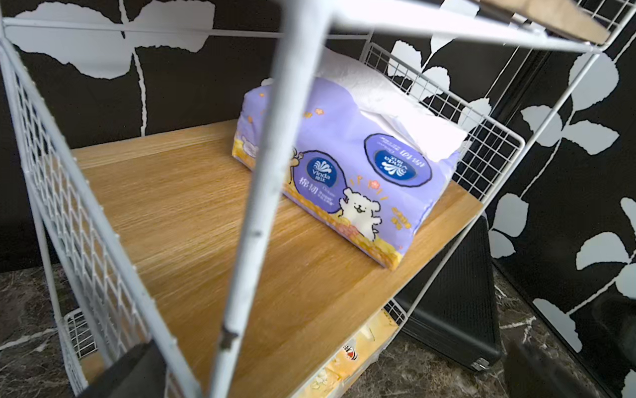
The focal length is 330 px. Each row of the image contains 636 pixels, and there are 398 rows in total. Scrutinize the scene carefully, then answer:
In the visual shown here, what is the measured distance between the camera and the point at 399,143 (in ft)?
0.694

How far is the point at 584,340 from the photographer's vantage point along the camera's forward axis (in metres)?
0.622

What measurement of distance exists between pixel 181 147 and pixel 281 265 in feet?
0.414

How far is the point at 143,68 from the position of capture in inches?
13.81

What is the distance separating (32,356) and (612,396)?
2.828ft

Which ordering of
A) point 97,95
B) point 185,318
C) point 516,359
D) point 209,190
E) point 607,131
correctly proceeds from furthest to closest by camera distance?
point 607,131, point 97,95, point 209,190, point 185,318, point 516,359

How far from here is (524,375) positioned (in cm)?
8.6

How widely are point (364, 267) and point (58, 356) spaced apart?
33.6cm

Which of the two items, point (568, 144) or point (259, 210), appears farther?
point (568, 144)

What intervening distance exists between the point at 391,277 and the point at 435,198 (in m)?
0.056

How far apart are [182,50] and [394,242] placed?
0.294 m

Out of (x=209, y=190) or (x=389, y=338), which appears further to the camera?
(x=389, y=338)

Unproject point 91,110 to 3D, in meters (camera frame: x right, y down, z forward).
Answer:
(-0.232, -0.087, 0.359)

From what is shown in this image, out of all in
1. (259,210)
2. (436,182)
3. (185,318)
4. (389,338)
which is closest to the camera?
(259,210)

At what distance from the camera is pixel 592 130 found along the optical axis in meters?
0.564

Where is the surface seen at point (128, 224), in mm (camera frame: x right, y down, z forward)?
(-105, 12, 199)

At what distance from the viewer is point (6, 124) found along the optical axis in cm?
33.6

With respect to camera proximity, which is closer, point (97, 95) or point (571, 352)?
point (97, 95)

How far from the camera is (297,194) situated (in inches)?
9.35

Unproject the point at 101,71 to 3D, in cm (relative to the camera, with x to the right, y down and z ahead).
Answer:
(-21.1, -11.8, 33.8)

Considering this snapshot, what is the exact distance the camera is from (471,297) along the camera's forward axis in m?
0.501

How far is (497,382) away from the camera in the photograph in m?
0.487

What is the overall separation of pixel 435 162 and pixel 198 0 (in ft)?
0.908
